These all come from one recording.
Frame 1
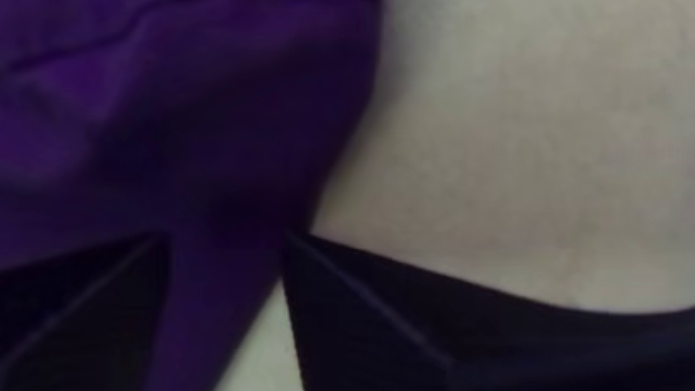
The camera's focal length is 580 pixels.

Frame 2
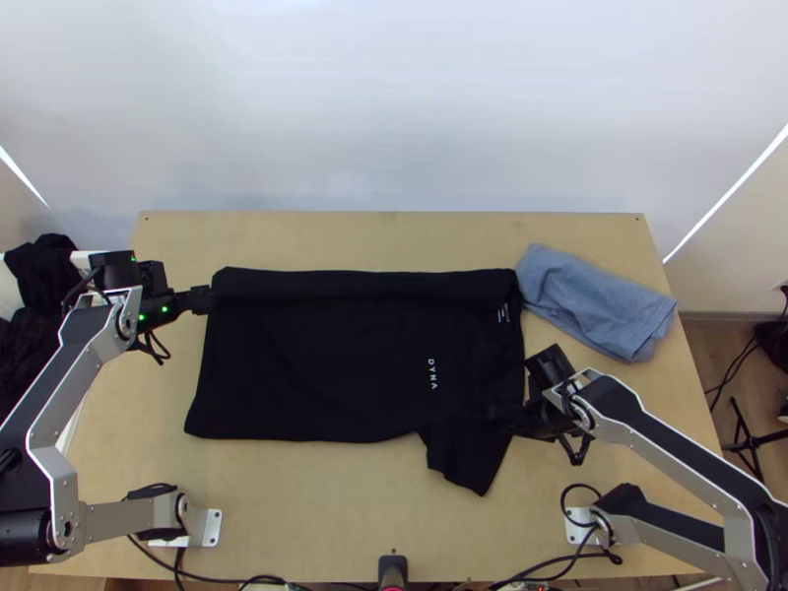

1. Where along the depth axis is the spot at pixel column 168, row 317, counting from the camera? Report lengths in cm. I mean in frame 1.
13.0 cm
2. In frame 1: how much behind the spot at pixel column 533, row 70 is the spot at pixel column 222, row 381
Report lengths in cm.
3.1 cm
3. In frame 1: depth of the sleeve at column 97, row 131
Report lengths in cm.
10.4 cm
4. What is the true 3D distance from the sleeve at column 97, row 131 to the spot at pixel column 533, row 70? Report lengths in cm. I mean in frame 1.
8.5 cm
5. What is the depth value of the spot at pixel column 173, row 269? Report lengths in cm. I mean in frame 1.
12.1 cm
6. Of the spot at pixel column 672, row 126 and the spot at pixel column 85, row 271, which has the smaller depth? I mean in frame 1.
The spot at pixel column 85, row 271
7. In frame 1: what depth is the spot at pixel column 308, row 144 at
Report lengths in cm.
10.7 cm
